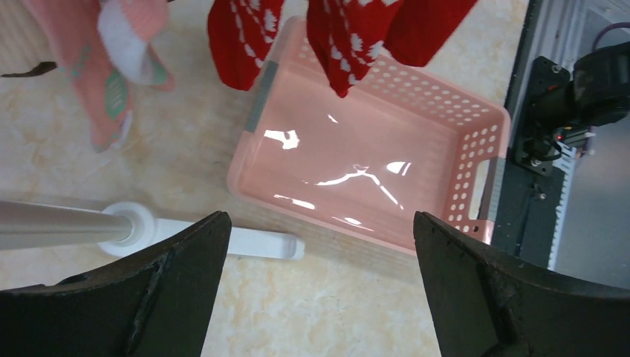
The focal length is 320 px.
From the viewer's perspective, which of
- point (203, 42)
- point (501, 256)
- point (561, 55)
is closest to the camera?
point (501, 256)

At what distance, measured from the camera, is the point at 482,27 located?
0.52 meters

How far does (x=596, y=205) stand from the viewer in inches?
20.27

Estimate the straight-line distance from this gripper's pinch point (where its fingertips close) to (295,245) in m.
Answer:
0.22

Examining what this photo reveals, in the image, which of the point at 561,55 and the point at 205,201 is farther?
the point at 561,55

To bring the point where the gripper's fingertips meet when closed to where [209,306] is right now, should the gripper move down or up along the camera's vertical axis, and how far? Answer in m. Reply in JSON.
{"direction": "down", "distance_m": 0.030}

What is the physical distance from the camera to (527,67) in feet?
1.72

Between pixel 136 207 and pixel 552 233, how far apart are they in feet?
1.85

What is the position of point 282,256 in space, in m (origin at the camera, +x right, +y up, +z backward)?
(-0.042, -0.088, -0.363)

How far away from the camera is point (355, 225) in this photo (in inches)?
16.21

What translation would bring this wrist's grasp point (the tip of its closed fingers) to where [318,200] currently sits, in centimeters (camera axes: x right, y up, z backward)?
(-0.2, -0.8, -25.6)

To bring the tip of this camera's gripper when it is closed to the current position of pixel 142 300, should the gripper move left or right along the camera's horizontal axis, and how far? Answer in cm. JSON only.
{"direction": "left", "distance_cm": 4.3}

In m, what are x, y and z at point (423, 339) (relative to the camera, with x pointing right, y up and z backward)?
(0.133, -0.208, -0.412)

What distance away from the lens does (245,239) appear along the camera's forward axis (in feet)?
1.17

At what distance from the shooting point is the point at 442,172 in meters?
0.45

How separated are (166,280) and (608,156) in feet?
2.30

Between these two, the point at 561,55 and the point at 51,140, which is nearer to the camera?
the point at 51,140

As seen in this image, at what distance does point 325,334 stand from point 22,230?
1.037 ft

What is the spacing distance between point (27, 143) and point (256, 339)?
326 mm

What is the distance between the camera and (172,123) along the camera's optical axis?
377 mm

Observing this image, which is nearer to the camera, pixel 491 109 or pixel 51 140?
pixel 51 140

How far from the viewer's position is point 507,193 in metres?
0.47

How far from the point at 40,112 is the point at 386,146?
1.334ft

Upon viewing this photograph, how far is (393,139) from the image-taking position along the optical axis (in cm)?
44.4

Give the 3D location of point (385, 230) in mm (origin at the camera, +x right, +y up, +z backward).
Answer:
(85, -67, -420)

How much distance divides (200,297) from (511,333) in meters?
0.10

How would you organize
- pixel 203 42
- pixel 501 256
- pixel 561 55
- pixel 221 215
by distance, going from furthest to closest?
pixel 561 55, pixel 203 42, pixel 221 215, pixel 501 256
